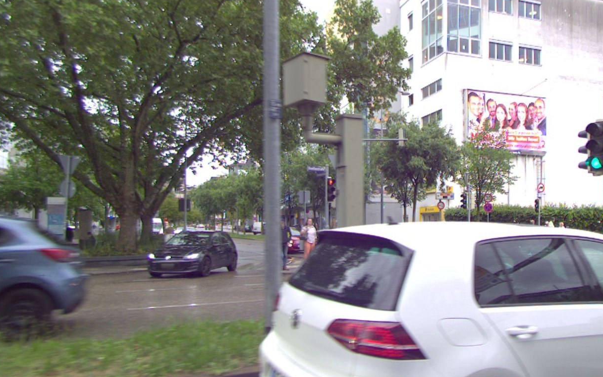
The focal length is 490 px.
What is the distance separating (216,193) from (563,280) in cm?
6304

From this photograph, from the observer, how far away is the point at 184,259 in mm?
15199

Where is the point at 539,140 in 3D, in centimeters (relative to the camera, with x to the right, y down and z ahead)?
(2388, -469, 4681)

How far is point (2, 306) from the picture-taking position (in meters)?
6.11

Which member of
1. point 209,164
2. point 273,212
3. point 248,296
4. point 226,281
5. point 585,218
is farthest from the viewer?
point 209,164

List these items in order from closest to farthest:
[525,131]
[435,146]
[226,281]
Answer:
[226,281] → [435,146] → [525,131]

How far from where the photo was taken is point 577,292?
272cm

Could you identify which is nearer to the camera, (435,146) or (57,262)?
(57,262)

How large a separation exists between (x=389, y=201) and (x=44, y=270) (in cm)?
4882

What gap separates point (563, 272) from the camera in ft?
9.27

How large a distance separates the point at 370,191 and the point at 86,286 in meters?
47.5

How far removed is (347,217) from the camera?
592cm

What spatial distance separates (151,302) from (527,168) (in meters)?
45.9

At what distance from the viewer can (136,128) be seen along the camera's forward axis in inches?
956

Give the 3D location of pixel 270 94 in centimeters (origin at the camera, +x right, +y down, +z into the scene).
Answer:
(-32, -98, 549)

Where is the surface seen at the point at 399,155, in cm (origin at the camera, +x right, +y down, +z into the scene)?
(642, -208, 3144)

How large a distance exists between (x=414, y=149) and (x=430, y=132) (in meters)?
1.60

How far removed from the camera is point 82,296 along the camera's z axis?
6455 mm

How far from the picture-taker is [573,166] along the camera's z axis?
48.5m

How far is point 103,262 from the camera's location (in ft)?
21.7

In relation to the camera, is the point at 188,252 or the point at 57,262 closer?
the point at 57,262

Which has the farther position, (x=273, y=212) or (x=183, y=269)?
(x=183, y=269)

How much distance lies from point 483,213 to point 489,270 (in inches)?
1462
